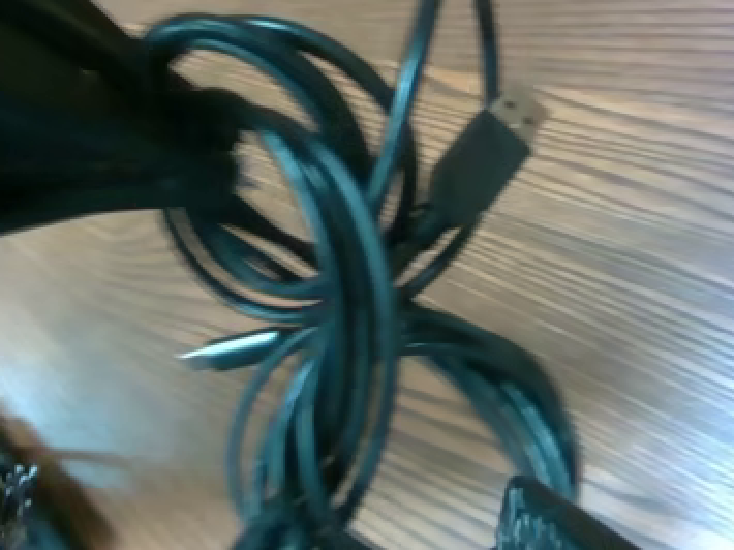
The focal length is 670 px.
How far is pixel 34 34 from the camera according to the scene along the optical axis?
5.28 inches

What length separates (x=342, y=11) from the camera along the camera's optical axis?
0.470m

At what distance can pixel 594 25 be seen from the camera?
0.368 m

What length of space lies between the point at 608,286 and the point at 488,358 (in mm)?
166

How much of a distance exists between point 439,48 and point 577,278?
173 mm

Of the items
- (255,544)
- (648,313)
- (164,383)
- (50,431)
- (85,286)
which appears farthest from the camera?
(85,286)

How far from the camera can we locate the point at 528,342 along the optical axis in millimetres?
327

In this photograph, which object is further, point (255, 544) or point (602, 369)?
point (602, 369)

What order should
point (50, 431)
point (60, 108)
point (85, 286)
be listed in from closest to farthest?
point (60, 108) < point (50, 431) < point (85, 286)

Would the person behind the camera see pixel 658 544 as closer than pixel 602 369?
Yes

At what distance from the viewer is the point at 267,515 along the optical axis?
6.05 inches

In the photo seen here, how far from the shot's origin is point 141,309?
1.533 ft

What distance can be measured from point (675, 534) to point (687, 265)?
10.8cm

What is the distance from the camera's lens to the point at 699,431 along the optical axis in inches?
11.15

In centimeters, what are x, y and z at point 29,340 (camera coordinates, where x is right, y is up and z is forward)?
(-28.0, -5.5, 52.4)

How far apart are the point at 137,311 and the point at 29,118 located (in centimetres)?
36.5

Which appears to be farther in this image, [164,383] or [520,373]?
[164,383]

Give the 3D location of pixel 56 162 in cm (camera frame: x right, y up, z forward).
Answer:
(-7.1, 2.6, 14.4)

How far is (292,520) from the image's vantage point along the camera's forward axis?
0.148m

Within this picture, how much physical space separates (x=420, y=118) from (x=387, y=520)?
0.735ft

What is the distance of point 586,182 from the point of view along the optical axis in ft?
1.117

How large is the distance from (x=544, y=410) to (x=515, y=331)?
0.527ft

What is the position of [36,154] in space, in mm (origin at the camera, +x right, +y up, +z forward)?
(-73, 27, 139)
